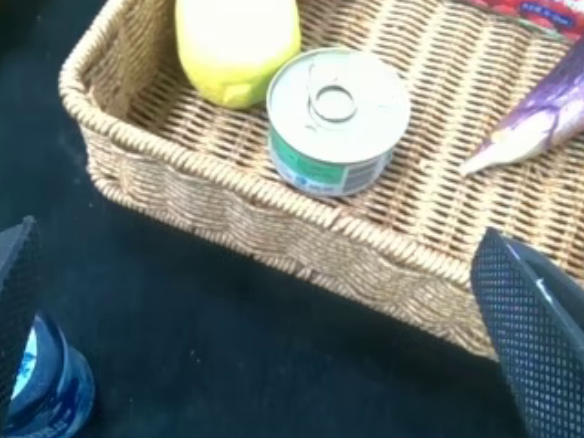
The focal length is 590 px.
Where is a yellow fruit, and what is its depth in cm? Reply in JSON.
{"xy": [239, 37], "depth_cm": 28.0}
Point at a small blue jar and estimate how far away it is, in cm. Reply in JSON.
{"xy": [53, 398], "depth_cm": 21.3}
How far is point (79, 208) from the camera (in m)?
0.308
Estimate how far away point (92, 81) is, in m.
0.265
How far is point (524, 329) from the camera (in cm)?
10.5
